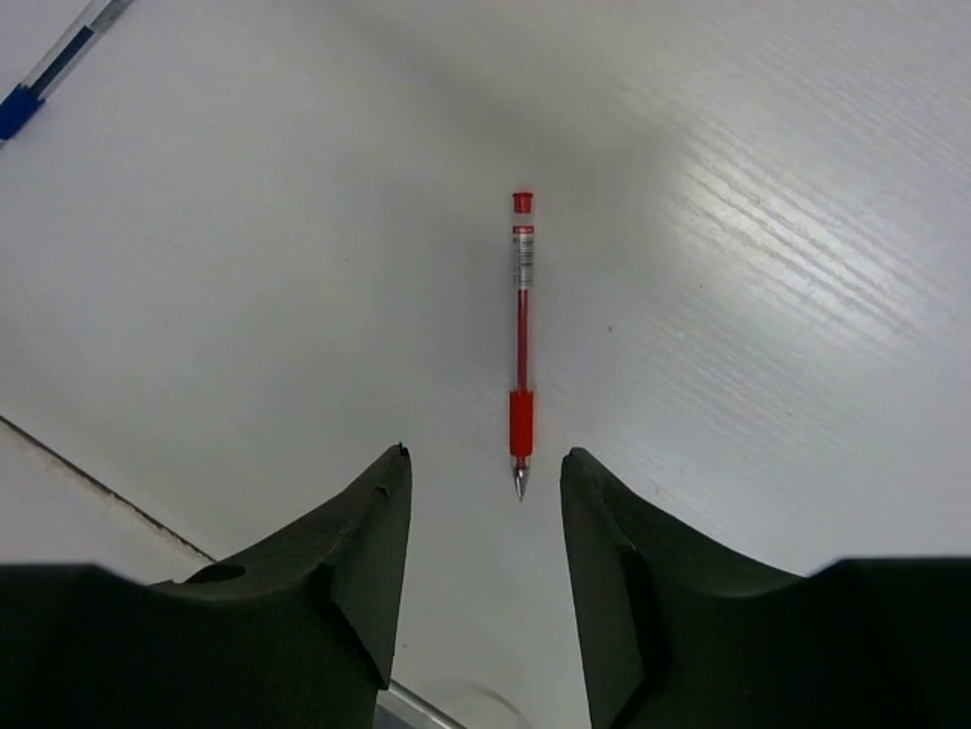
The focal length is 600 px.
Q: How far does the red pen located at 524,231 sit to either side of the jaws? I need it in centimeters.
A: right: 1.5 cm
Q: Give the along-axis distance from the fingertip plane to the red pen located at 524,231. I need it in centimeters.
A: 11.7 cm
